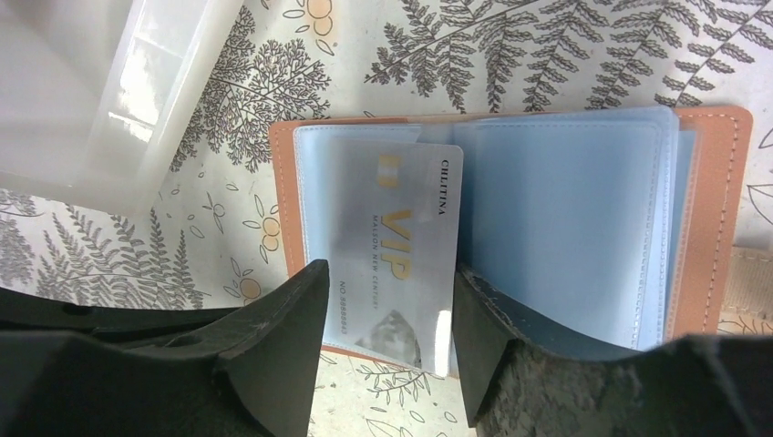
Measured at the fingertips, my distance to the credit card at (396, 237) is 1.5 centimeters.
